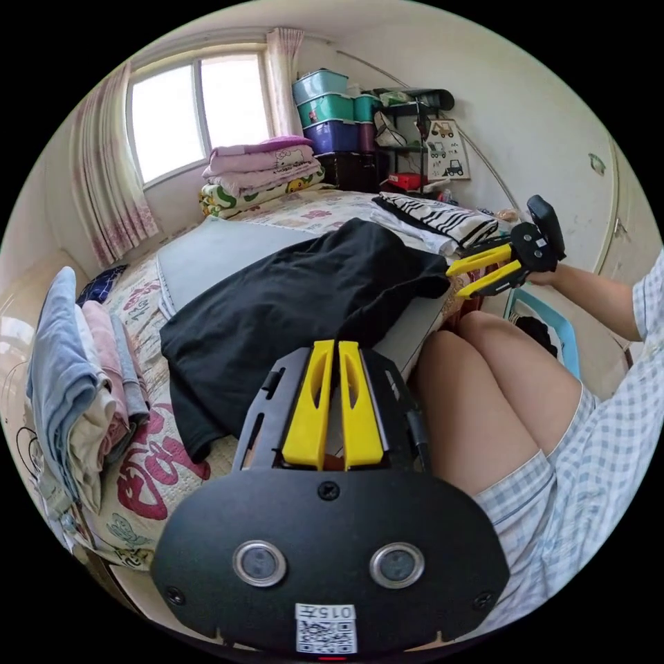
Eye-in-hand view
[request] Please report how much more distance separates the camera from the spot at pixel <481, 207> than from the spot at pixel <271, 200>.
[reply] Depth-wise, the spot at pixel <481, 207> exceeds the spot at pixel <271, 200> by 0.194 m.
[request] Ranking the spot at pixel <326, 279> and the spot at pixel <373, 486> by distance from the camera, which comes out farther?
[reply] Measured from the camera, the farther of the spot at pixel <326, 279> and the spot at pixel <373, 486> is the spot at pixel <326, 279>.
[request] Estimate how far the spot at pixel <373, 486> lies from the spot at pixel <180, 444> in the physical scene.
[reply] The estimated distance from the spot at pixel <373, 486> to the spot at pixel <180, 444> is 0.271 m.
